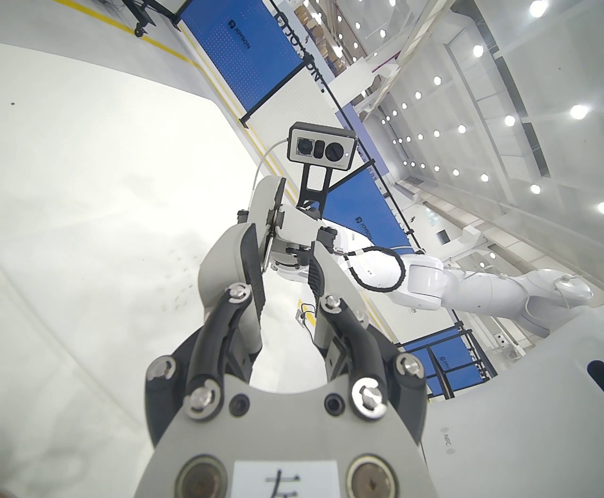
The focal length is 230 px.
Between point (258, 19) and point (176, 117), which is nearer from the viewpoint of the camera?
point (176, 117)

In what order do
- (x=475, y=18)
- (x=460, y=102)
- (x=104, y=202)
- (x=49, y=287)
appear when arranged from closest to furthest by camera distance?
(x=49, y=287) < (x=104, y=202) < (x=475, y=18) < (x=460, y=102)

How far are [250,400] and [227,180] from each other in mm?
532

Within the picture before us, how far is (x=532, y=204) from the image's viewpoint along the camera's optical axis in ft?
14.44

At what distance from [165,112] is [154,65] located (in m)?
2.03

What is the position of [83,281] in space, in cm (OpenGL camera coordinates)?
(-20.0, -3.0, -20.4)

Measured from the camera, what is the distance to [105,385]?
0.18 metres

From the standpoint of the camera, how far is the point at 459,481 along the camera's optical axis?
11.58 inches

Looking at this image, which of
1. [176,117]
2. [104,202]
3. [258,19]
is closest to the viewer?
[104,202]

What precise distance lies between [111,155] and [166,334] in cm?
24.5

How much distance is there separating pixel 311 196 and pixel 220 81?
3.35 meters

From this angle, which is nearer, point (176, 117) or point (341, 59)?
point (176, 117)

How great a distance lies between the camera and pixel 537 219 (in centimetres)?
428.6

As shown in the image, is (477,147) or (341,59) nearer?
(477,147)

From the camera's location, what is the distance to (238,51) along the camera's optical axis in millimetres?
2567

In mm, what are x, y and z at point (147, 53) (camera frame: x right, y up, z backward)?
(-1215, 1627, -1739)

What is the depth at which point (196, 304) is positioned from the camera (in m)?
0.31

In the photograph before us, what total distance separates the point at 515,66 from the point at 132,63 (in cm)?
521.0

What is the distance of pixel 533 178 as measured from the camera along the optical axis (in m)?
4.09

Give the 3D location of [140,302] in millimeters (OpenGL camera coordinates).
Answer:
(-169, -58, -243)

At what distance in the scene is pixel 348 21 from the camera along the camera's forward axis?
17.568ft

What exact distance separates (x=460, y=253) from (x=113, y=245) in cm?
651.4

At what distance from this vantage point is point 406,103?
6.02 meters
